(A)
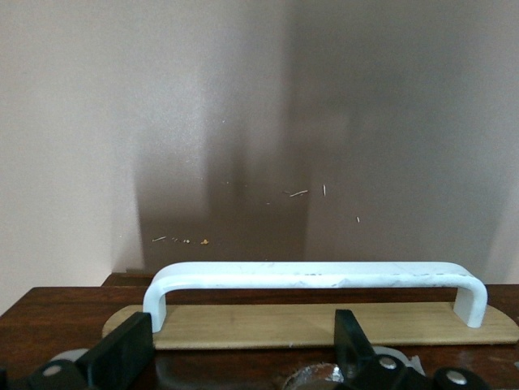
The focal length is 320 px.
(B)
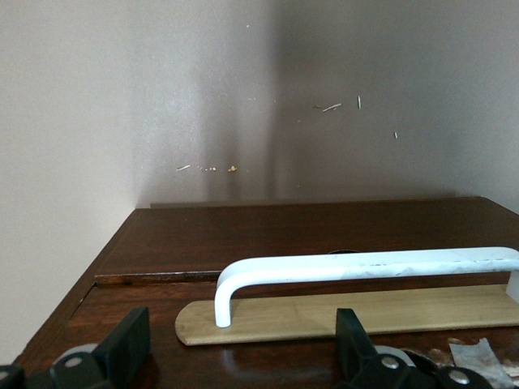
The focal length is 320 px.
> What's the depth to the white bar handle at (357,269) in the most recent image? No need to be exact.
Approximately 15 cm.
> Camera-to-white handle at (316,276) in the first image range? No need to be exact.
Approximately 15 cm.
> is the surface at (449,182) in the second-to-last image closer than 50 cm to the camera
Yep.
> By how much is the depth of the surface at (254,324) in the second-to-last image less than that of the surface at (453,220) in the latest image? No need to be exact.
10 cm.
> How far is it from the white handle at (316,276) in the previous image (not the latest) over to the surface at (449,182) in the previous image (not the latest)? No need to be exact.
Approximately 22 cm.
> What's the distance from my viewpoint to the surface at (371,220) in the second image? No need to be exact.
Approximately 26 cm.
